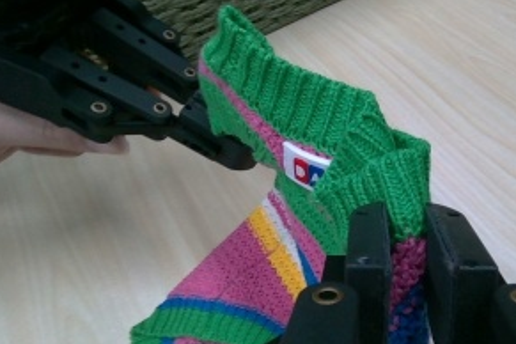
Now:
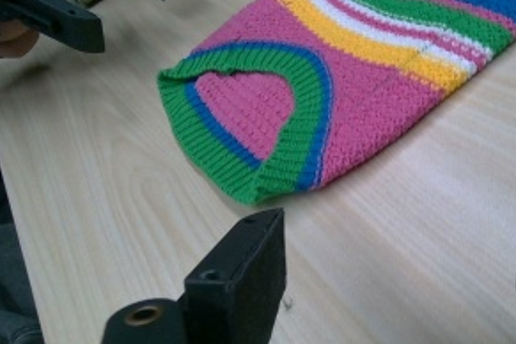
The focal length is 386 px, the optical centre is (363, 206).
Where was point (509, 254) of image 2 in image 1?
out of view
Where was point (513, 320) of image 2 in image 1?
out of view
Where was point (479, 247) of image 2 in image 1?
out of view
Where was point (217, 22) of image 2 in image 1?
[195, 232]
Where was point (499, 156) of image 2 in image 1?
out of view
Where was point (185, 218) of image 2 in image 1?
out of view
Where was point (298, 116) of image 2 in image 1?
out of view
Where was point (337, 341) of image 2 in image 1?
out of view
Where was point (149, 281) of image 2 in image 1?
out of view
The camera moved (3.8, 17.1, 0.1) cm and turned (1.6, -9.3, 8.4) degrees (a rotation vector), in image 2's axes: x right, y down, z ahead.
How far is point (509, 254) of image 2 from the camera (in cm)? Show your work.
In image 1: out of view, so can't triangulate
Estimated depth ≈ 13.2 cm
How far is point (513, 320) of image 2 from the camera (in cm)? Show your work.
In image 1: out of view, so can't triangulate
Estimated depth ≈ 12.1 cm
